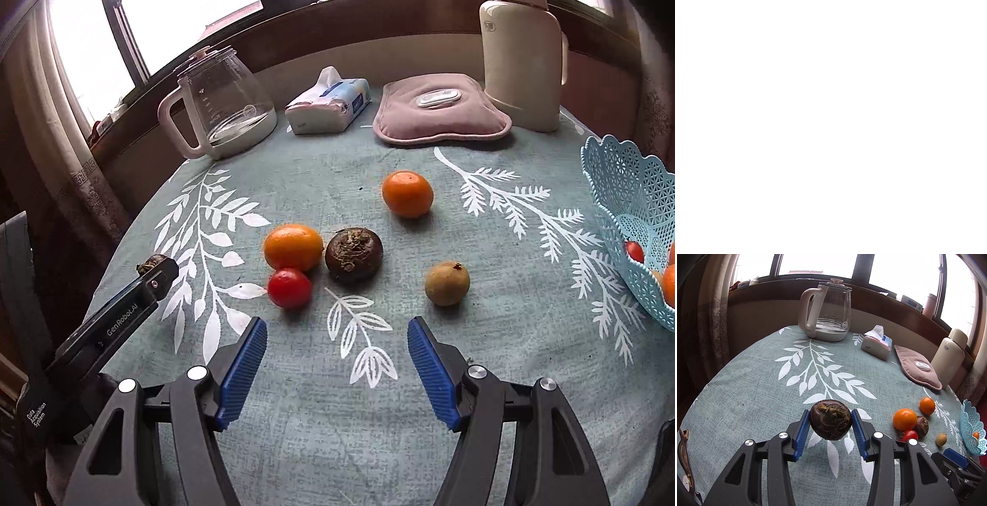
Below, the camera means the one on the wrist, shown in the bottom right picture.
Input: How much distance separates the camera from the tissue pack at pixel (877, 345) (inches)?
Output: 12.9 inches, roughly.
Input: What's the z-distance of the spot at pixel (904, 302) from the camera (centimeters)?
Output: Maybe 38.4 centimeters.
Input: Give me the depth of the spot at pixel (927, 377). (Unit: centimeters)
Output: The camera is 27.0 centimeters from the spot at pixel (927, 377).
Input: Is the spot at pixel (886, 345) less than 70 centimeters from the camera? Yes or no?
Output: Yes.
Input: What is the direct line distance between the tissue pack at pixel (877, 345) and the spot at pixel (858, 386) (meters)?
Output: Around 0.182 meters, point to point.
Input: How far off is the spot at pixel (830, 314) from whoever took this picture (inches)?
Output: Roughly 13.1 inches from the viewpoint.
